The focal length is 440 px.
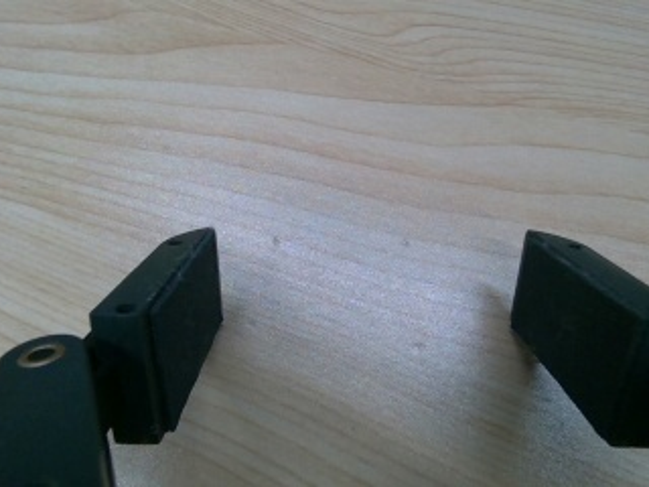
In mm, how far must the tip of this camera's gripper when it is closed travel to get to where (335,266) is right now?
28

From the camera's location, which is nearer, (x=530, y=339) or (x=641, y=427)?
(x=641, y=427)

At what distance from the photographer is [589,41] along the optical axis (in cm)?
17.3

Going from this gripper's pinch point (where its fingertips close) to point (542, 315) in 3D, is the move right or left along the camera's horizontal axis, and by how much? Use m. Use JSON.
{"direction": "right", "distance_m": 0.034}

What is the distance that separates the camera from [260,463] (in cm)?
11.9

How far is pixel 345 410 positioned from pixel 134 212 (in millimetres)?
96

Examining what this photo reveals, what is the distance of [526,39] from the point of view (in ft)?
0.57

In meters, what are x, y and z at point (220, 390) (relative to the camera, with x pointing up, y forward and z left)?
(-0.042, 0.127, 0.030)

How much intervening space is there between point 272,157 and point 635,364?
12.3 cm

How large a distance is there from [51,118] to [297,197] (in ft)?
0.35

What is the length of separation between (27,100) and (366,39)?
139mm

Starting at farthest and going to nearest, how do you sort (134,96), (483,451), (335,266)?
1. (134,96)
2. (335,266)
3. (483,451)

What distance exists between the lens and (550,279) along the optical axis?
8.7 cm

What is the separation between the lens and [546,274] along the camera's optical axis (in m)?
0.09

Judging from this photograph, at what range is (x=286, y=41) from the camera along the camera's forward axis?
0.597 ft

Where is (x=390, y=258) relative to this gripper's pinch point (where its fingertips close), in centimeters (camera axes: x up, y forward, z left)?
(0.2, 2.7, -1.0)

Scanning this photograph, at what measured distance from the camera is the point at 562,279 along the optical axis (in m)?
0.08

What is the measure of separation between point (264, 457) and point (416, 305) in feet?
0.20

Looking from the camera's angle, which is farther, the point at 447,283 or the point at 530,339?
the point at 447,283

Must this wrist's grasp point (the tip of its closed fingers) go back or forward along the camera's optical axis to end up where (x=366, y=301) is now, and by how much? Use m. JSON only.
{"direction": "forward", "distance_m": 0.022}

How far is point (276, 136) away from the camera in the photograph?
0.16m

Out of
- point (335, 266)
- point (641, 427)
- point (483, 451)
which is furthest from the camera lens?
point (335, 266)

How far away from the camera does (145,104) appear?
0.17 meters

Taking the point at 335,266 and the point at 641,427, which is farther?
the point at 335,266

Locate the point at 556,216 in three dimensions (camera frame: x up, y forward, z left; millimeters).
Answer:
(9, 142, -76)

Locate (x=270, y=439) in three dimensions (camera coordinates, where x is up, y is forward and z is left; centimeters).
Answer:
(-5.4, 12.1, 1.5)

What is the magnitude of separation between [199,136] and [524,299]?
0.406 feet
